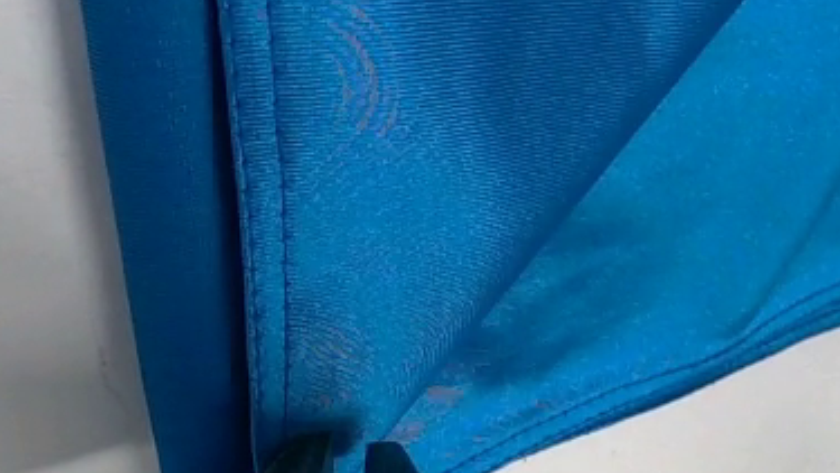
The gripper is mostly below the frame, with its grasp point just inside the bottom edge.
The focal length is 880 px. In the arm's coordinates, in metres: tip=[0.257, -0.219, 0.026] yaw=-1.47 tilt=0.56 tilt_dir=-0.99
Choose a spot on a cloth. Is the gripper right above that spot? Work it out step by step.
Cloth: pixel (516, 119)
Spot straight below the gripper: (314, 411)
Gap right in the picture ≈ 0.040 m
Gap up in the picture ≈ 0.046 m
Picture right, in the arm's axes = (cos(yaw), sin(yaw)) = (cos(-1.47), sin(-1.47)) = (0.101, -0.995)
Picture up, in the arm's axes = (-sin(yaw), cos(yaw)) = (0.995, 0.101)
Move = gap right × picture right + gap up × picture up = 0.040 × (0.101, -0.995) + 0.046 × (0.995, 0.101) = (0.050, -0.035) m
Target = tip + move = (0.257, -0.219) + (0.050, -0.035) = (0.307, -0.254) m
Length of the move = √(0.050² + (-0.035)²) = 0.061 m
Lined up (within 0.02 m)? 0.061 ≥ 0.02, so no
